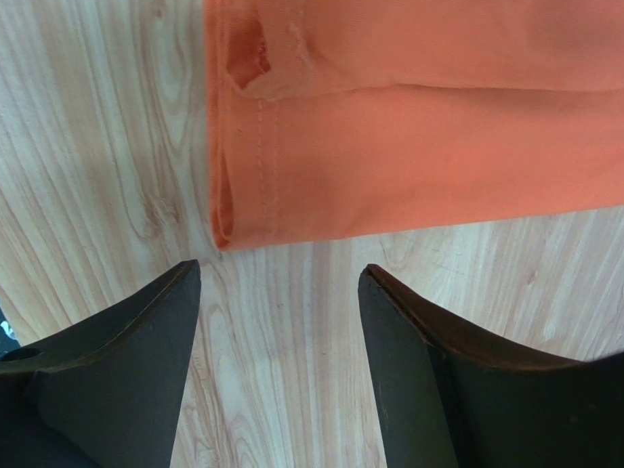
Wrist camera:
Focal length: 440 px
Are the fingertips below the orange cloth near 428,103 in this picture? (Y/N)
Y.
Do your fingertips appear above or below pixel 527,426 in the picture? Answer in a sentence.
The fingertips appear above pixel 527,426 in the picture.
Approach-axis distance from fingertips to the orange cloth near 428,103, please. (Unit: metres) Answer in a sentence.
Ignoring sideways offset, the orange cloth near 428,103 is ahead of the fingertips along the tool axis by 0.059 m.
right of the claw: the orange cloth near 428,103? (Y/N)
Y
